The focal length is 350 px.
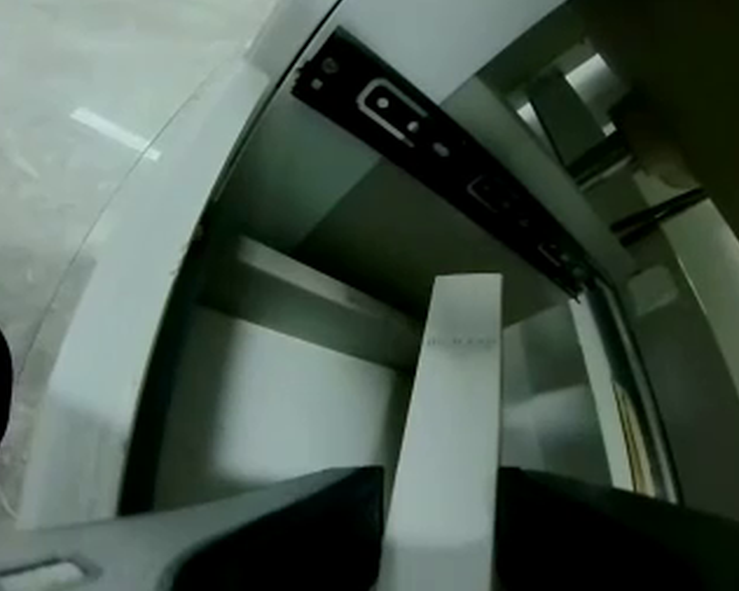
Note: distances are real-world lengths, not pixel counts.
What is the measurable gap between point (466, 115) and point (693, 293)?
0.356 m

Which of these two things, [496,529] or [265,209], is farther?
[265,209]

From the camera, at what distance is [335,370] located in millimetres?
237

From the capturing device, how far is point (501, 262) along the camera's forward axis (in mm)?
198

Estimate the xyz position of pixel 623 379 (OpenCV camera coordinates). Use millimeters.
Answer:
(368, 126, 430)

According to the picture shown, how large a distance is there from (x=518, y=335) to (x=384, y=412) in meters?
0.342

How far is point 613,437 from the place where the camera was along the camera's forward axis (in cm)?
37.1

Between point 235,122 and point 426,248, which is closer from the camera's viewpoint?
point 235,122

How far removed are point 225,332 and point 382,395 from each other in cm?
11.8

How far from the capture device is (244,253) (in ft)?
0.552

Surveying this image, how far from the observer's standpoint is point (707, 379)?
252 millimetres

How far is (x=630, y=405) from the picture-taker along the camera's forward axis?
0.412m

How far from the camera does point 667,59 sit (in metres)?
0.152

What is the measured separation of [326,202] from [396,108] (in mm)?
63

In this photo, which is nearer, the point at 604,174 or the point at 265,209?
the point at 265,209

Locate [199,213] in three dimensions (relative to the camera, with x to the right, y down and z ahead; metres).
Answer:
(-0.044, -0.021, 0.089)

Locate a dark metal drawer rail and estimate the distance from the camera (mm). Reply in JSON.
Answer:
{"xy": [438, 143], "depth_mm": 136}

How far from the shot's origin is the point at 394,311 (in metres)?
0.222
